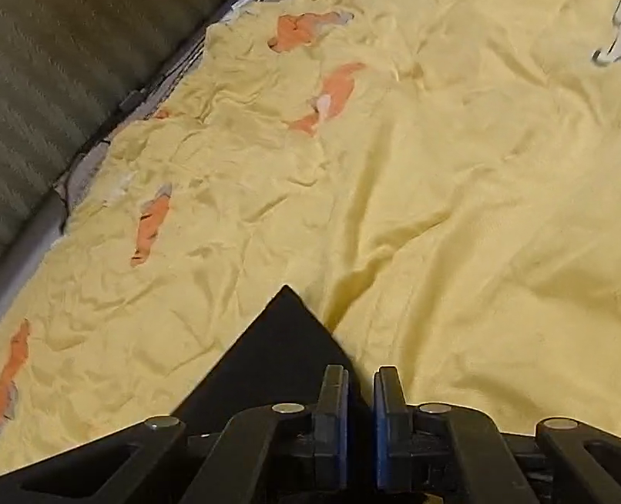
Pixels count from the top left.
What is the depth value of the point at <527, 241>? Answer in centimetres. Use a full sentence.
The camera depth at the point at <527, 241> is 20.4 centimeters.
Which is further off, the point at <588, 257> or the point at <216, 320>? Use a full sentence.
Out of the point at <588, 257> and the point at <216, 320>, the one further from the camera is the point at <216, 320>.
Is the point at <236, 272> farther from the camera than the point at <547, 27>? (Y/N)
Y.
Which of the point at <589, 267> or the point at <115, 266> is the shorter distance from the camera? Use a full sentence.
Between the point at <589, 267> and the point at <115, 266>, the one more in the foreground is the point at <589, 267>.
